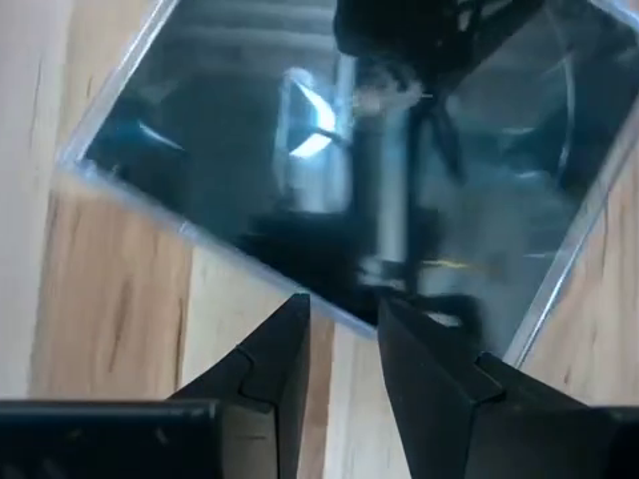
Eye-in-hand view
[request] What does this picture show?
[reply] A black gripper is poised over a flat, glossy dark case with clear edges that lies on a wooden surface and reflects light and dark shapes.
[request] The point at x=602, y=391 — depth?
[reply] around 5.1 inches
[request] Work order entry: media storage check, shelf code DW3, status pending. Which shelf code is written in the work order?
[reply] DW3
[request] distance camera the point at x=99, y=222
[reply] around 4.8 inches
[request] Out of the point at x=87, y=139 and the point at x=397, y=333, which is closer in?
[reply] the point at x=397, y=333
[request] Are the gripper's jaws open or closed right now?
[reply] Open
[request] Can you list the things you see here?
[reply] A flat, clear-edged case with a dark, shiny face, a black two-fingered gripper and a wooden surface.
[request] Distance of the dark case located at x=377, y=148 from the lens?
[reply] around 5.0 inches
